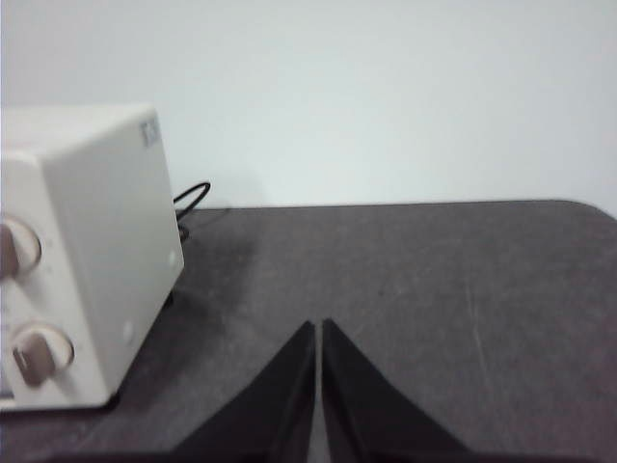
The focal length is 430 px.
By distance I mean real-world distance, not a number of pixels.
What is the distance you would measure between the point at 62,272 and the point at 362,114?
514 mm

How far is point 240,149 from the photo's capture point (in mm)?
695

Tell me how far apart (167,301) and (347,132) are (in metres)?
0.381

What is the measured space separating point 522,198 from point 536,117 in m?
0.134

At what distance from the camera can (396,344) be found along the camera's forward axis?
39.8 centimetres

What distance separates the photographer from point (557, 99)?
2.188ft

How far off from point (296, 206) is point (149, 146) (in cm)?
36.5

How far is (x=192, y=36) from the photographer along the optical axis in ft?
2.058

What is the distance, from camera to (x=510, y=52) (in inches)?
25.13

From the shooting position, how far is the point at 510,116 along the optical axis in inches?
26.66

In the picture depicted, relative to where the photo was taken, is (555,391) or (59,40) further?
(59,40)

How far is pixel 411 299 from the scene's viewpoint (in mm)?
467

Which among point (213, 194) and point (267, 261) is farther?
point (213, 194)

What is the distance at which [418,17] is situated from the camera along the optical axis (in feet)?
2.032

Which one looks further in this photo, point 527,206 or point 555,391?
point 527,206

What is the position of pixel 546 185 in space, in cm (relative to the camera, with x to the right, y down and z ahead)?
(38.2, -7.4, 72.5)

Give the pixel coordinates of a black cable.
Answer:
[194,198]

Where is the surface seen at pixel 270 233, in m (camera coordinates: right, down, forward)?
(-0.067, 0.005, 0.635)
